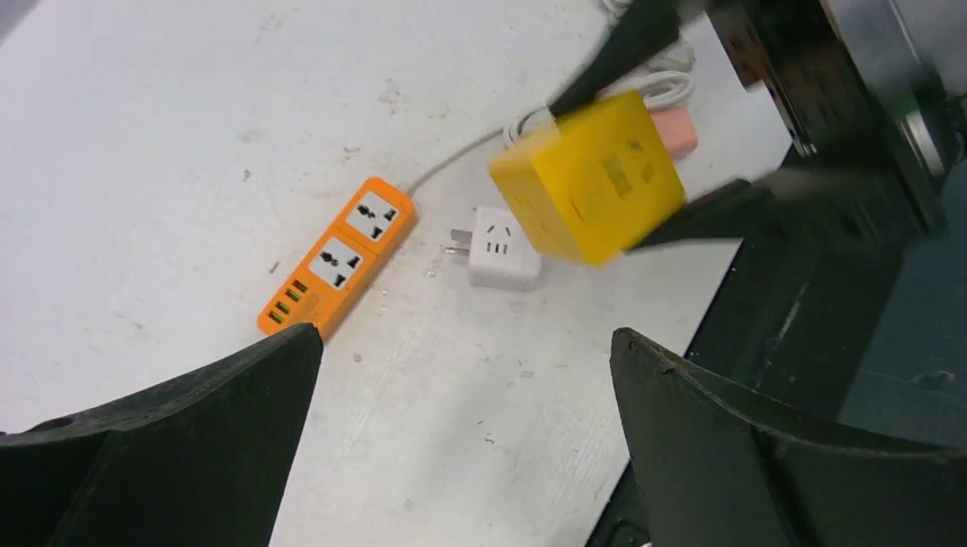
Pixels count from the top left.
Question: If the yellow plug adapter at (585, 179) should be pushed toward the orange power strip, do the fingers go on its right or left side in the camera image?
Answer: right

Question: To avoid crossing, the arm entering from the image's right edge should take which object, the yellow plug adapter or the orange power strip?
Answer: the yellow plug adapter

